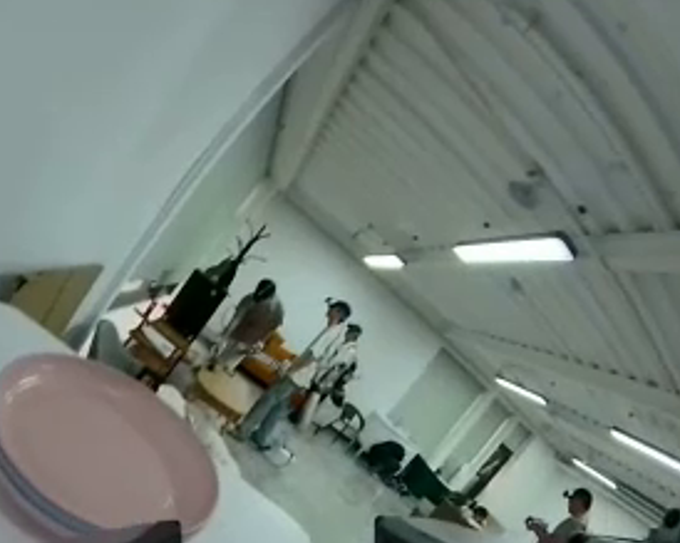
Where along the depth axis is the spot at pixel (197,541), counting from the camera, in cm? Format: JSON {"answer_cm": 30.8}
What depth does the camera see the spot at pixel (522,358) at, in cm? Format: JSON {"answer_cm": 463.9}
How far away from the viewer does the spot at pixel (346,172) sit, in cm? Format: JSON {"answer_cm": 414.9}
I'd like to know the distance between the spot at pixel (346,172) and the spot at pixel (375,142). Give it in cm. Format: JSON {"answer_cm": 86.5}
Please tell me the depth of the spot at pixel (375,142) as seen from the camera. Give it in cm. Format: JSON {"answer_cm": 332.2}
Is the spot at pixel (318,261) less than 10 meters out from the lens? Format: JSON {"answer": true}
